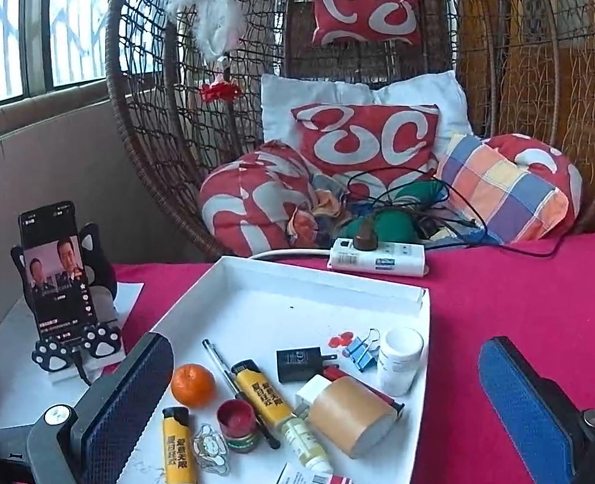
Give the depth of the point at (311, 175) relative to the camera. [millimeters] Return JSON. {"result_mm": 836}
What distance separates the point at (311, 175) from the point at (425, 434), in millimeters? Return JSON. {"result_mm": 654}
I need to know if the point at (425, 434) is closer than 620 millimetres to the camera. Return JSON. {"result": true}
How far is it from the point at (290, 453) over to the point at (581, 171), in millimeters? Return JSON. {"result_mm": 738}
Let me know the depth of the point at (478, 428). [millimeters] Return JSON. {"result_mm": 260}
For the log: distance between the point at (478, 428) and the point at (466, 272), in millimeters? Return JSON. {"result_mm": 255}
